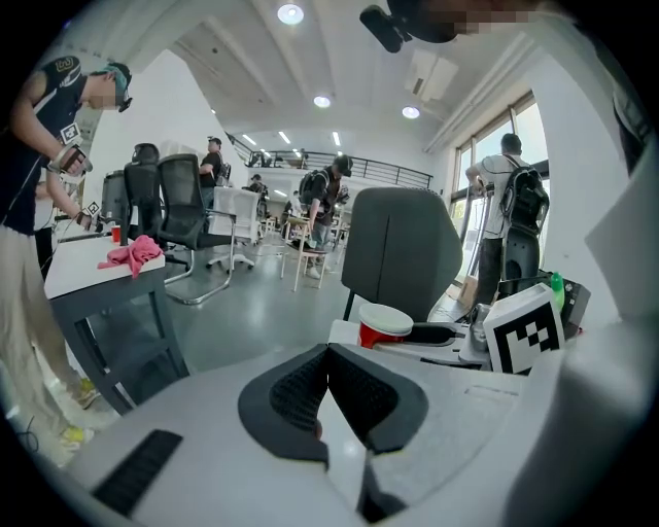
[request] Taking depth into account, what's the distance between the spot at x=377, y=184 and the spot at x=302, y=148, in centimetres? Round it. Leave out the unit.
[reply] 332
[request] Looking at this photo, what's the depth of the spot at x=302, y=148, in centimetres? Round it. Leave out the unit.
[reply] 530
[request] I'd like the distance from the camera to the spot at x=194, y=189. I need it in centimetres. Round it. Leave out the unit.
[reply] 73
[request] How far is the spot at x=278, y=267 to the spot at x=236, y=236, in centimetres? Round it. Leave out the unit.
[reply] 79
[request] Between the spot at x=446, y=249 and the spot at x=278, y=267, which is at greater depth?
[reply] spot at x=278, y=267
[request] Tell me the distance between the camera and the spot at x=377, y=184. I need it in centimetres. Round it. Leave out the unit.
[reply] 493
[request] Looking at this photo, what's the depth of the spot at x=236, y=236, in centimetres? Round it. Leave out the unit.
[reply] 144
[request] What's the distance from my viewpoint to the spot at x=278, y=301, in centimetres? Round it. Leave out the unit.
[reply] 126
